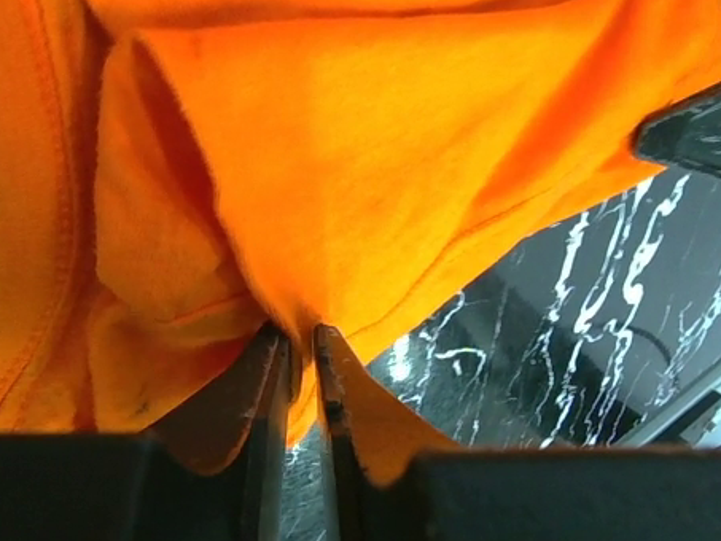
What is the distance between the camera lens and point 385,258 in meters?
0.160

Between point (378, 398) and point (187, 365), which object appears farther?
point (187, 365)

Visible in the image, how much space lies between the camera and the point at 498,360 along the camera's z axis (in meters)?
0.285

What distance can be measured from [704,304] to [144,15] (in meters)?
0.450

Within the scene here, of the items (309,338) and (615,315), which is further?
(615,315)

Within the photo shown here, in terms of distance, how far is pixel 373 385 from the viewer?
0.104 m

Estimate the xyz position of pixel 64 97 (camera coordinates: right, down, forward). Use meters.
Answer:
(-0.050, -0.029, 0.100)

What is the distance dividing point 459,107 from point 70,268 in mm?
100

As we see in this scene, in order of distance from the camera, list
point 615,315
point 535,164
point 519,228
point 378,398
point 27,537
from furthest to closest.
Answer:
1. point 615,315
2. point 519,228
3. point 535,164
4. point 378,398
5. point 27,537

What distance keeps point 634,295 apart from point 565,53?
21.4 centimetres

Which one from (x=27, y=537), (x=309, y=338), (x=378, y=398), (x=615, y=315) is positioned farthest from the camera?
(x=615, y=315)

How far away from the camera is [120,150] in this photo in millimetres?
106

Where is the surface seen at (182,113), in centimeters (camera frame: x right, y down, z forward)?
(-3.2, -2.8, 11.0)

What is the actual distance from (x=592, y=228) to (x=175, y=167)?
215 millimetres

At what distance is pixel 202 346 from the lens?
0.444 ft

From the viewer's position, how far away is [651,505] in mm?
34

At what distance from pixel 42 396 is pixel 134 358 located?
2.1 cm

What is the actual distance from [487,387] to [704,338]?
29.4 cm

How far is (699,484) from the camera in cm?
3.5

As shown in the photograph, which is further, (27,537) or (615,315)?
(615,315)

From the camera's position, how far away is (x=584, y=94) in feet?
0.624

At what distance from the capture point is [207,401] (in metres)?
0.093

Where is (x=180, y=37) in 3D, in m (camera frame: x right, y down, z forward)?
(-0.031, -0.040, 0.103)
